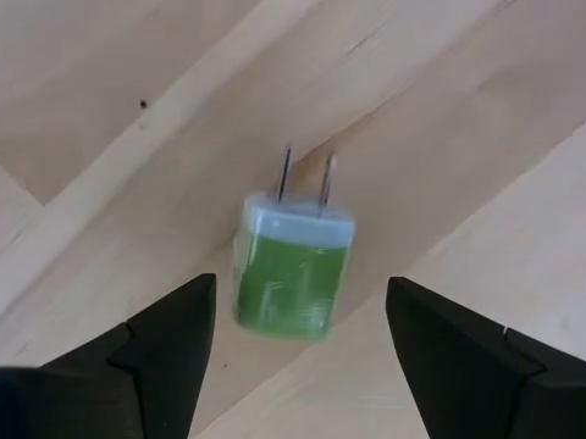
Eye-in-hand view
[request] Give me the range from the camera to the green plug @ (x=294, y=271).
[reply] Approximately 10.8 centimeters.
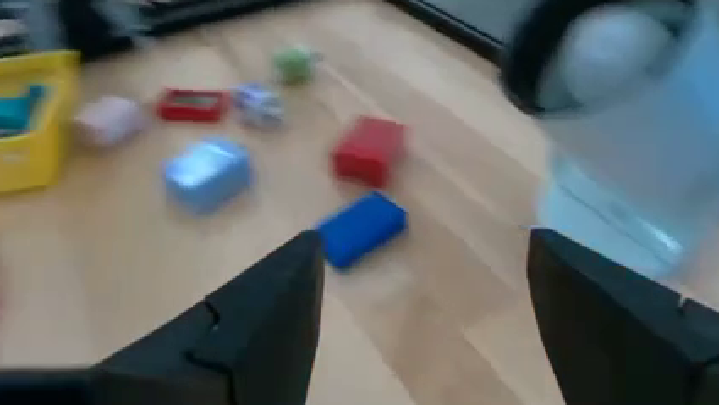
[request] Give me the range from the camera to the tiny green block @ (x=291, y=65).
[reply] Approximately 55.5 centimeters.
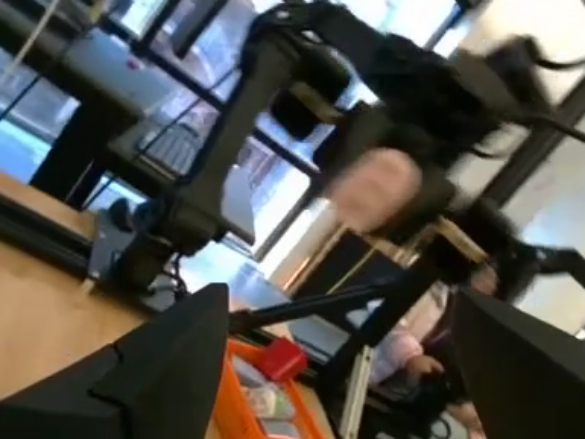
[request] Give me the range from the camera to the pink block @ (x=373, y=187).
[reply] Approximately 25.8 centimeters.
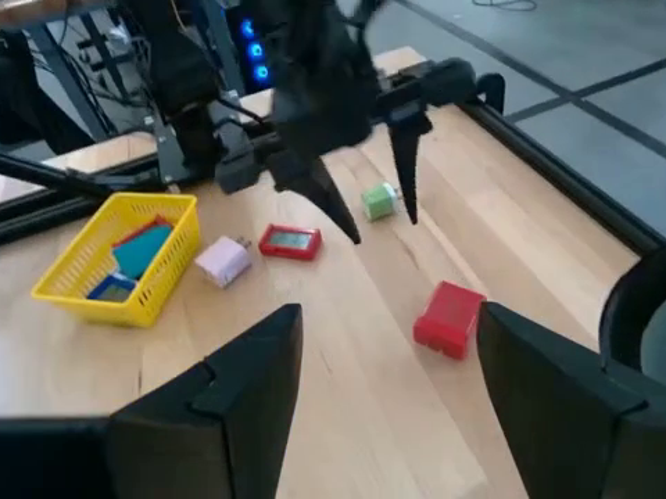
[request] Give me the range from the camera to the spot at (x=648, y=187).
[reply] Approximately 161.4 centimeters.
